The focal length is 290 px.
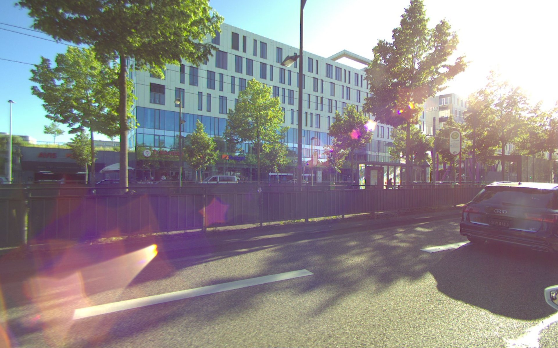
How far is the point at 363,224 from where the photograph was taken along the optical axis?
26.5 ft

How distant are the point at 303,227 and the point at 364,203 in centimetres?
294

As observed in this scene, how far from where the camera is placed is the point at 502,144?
1721 centimetres

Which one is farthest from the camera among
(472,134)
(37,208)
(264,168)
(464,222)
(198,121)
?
(264,168)

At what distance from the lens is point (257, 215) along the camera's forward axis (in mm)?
6827

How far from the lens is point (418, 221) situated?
31.4 ft

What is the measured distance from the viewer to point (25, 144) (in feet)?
135

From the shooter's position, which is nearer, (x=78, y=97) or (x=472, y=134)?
(x=78, y=97)

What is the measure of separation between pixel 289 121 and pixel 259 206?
1875 inches

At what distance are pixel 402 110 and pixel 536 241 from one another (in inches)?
283

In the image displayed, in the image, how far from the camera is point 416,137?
3132 centimetres

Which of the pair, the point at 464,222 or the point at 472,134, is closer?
the point at 464,222

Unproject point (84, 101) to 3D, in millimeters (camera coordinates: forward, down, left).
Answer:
(13947, -3517, 9610)

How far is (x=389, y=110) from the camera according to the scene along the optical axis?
1103cm

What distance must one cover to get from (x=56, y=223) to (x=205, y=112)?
135 feet

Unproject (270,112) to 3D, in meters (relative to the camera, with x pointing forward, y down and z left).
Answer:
(18.93, -4.02, 0.74)

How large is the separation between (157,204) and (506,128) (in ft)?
66.0

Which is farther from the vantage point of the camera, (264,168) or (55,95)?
(264,168)

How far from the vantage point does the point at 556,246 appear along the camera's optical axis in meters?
4.98

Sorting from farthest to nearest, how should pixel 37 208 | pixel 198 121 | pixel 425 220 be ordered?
pixel 198 121 → pixel 425 220 → pixel 37 208

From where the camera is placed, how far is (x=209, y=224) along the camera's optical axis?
619 centimetres

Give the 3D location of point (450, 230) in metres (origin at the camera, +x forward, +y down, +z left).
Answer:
(5.59, 1.03, -3.31)

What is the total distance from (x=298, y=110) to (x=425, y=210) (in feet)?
22.2
